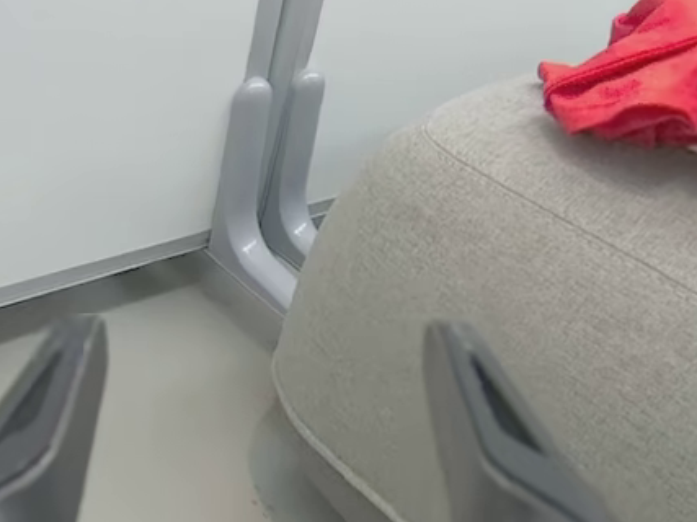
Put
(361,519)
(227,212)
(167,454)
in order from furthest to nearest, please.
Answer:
1. (227,212)
2. (167,454)
3. (361,519)

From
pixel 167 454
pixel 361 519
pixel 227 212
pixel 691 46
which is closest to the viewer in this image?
pixel 691 46

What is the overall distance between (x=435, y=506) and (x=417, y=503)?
0.048ft

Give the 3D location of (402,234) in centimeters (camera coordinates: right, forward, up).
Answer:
(2.9, 44.8, 1.4)

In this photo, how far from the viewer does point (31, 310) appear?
0.690 m

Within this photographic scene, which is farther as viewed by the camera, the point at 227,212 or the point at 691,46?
the point at 227,212

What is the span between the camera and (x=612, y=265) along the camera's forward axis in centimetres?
39.4

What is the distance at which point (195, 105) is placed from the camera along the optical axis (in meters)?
0.652

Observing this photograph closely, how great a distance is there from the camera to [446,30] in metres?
0.839

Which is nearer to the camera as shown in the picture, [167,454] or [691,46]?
[691,46]

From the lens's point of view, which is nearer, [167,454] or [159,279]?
[167,454]

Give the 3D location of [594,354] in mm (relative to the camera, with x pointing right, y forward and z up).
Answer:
(112, 386, -44)

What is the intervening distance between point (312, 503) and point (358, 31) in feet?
1.373

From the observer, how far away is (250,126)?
692mm

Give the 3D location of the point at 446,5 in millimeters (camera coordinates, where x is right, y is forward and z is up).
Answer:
(94, 818, 249)

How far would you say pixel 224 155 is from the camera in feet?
2.321

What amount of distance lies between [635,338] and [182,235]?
44.7 centimetres

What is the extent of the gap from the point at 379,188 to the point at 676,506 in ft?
0.725

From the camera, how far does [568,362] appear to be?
1.285 feet

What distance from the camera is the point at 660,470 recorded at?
36.9 cm

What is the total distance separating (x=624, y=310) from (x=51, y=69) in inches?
15.33

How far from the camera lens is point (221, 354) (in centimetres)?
71.8

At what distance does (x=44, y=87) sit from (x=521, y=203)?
0.328 m
